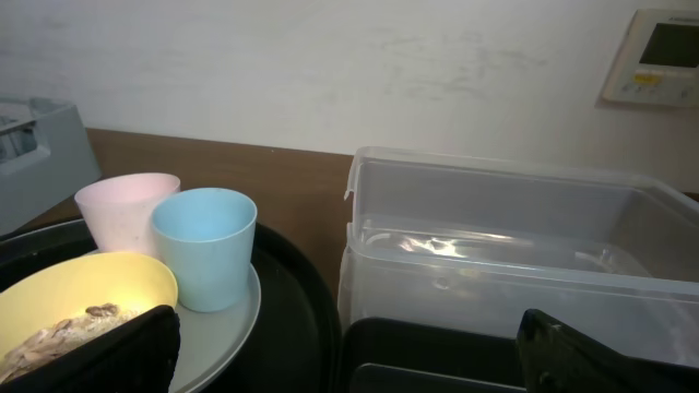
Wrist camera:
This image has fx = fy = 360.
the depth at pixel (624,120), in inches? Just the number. 21.6
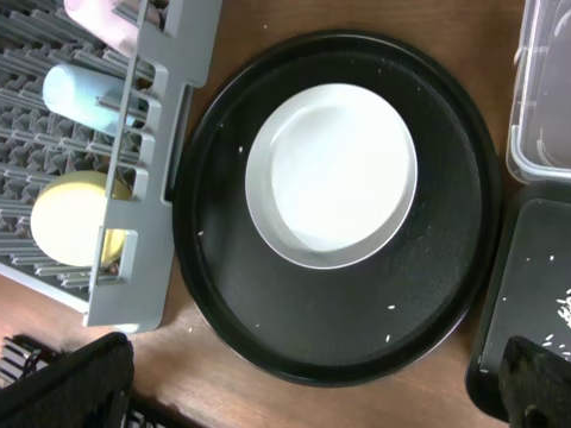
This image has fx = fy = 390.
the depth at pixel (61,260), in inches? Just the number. 19.8
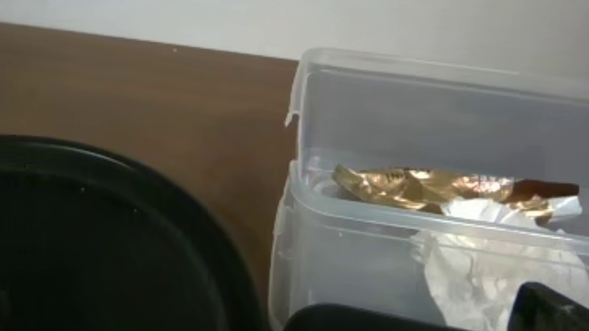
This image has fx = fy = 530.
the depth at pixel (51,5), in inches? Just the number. 23.8
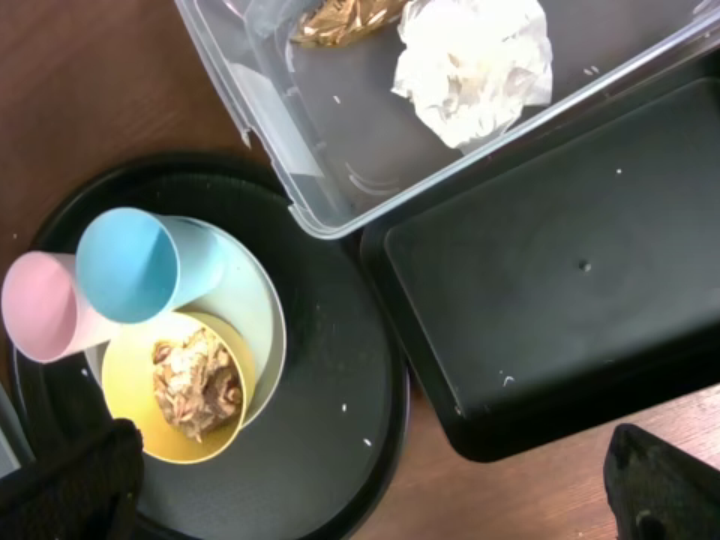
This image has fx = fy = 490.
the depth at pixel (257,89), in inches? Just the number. 12.5
